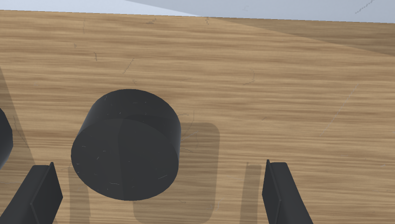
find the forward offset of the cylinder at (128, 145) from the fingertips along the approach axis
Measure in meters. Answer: Moving straight along its axis, the tool tip reaches the level of the cylinder at (128, 145) after 0.008 meters.
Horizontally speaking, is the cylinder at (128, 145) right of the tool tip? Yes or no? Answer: No
